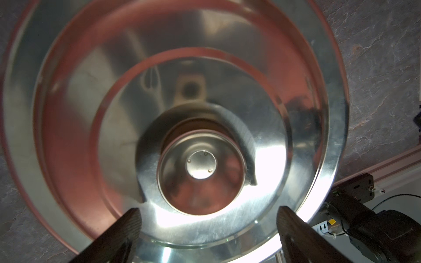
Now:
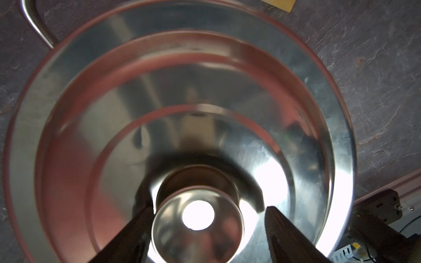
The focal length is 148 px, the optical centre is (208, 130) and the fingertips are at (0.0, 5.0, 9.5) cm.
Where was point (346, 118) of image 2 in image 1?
[345, 89]
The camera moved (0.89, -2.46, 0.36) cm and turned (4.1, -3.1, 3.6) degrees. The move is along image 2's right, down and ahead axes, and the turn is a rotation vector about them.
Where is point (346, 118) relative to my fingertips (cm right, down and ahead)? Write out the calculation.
Match in image 1: (345, 89)
Lens distortion: small
Corrected for the turn = (345, 89) rotated by (-4.1, 3.1, -3.6) degrees = (355, 89)
Parallax in y = 89 - 118 = -29 px
Pixels from centre = 89 - 130 = -41 px
Depth = (focal length * move down - pixels from centre * move ahead) / parallax = (148 * (-2.46) - (-41) * 0.36) / (-29) = (-364.08 - (-14.76)) / (-29) = -349.32 / (-29) = 12.0 cm
Right of the camera = (x - centre x) * depth / focal length = (346 - 208) * 12.0 / 148 = 11.2 cm
Down from the camera = (y - centre y) * depth / focal length = (118 - 130) * 12.0 / 148 = -1.0 cm
Offset = (right, down, depth) - fingertips = (11.2, -1.0, 12.0) - (0.0, 5.0, 9.5) = (11.2, -6.0, 2.5) cm
Between the fingers? no
